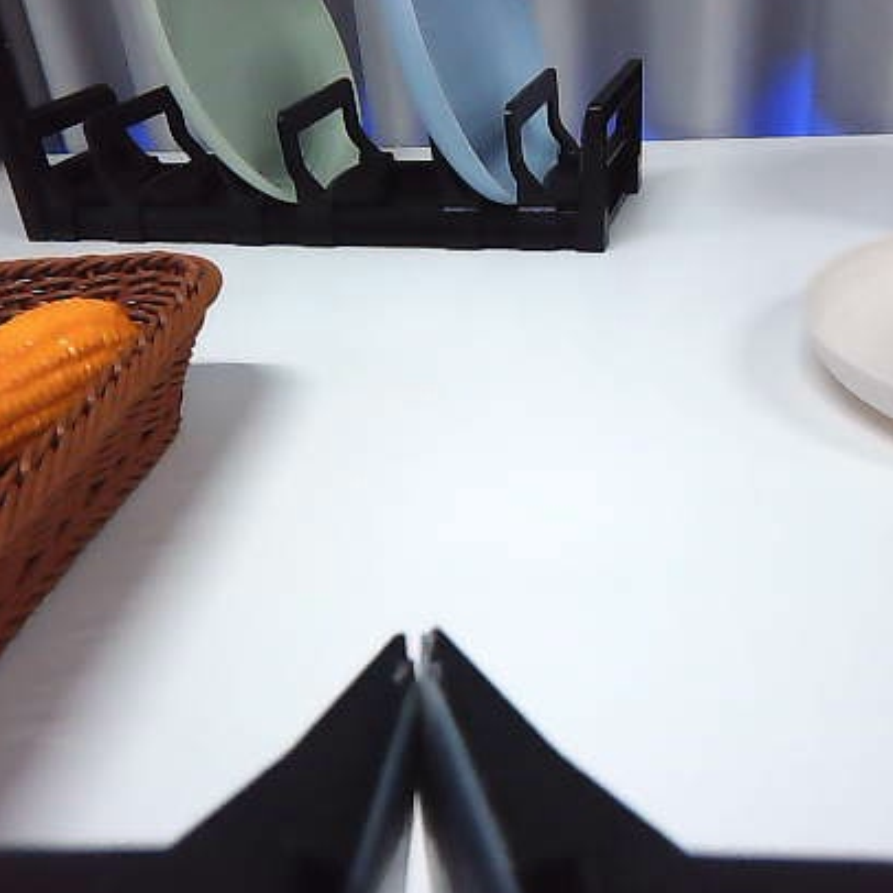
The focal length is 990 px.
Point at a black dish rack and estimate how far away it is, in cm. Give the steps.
Location: (106, 194)
Endpoints: (12, 184), (641, 153)
Size in the image = √((641 − 12)² + (184 − 153)²) = 630 px
Physical size ≈ 40.2 cm
Distance from the camera = focal length × physical size ÷ size in the image = 990 × 40.2 ÷ 630 = 63.2 cm
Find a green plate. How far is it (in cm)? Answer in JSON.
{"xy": [249, 42], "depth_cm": 61.7}
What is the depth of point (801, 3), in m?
0.670
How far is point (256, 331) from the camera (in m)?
0.501
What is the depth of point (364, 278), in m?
0.550
